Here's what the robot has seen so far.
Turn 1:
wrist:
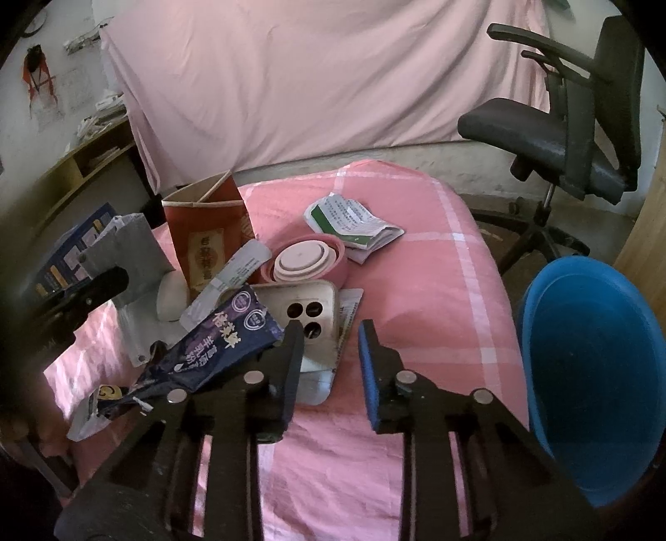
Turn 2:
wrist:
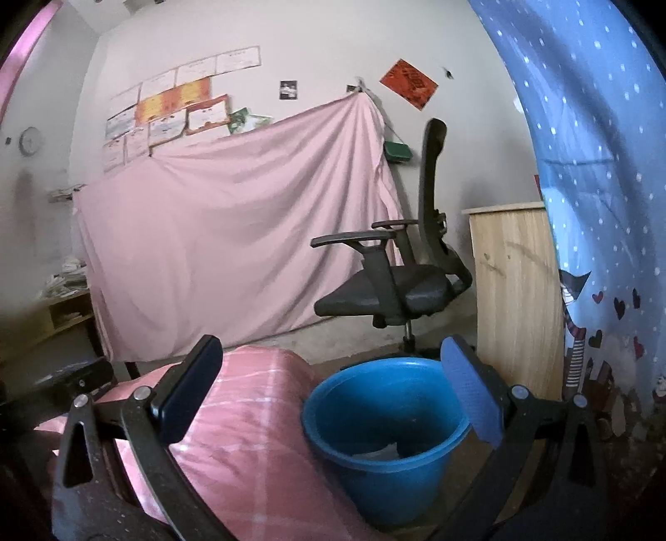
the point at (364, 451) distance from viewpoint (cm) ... 44.8
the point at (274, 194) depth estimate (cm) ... 123.2
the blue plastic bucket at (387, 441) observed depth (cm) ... 45.3
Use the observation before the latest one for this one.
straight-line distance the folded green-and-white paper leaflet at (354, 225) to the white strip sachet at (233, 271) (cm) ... 10.2
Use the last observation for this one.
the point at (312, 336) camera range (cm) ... 137.4
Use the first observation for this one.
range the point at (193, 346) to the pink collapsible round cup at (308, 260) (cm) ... 8.7
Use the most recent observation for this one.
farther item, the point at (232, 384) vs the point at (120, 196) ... point at (120, 196)
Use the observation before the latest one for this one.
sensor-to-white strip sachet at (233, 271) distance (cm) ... 16.9
